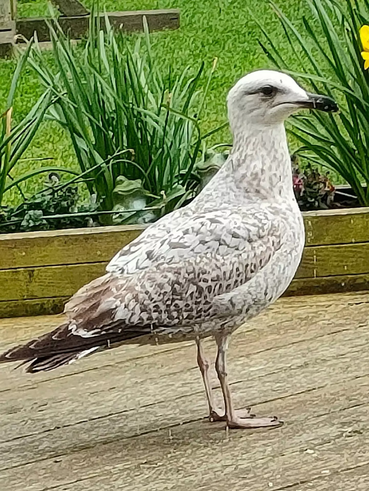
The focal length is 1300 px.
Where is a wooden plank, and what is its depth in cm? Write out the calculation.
Position in the image: (115, 19)
Opposite edges: (16, 29), (178, 18)
Span in pixels = sqrt((178 - 16)^2 + (29 - 18)^2) = 162 px
Physical span: about 50.0 cm
Depth = focal length * physical span / span in pixels = 1300 * 50.0 / 162 = 401.2 cm
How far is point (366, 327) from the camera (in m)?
3.642
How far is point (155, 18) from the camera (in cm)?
394.5
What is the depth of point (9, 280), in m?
3.871
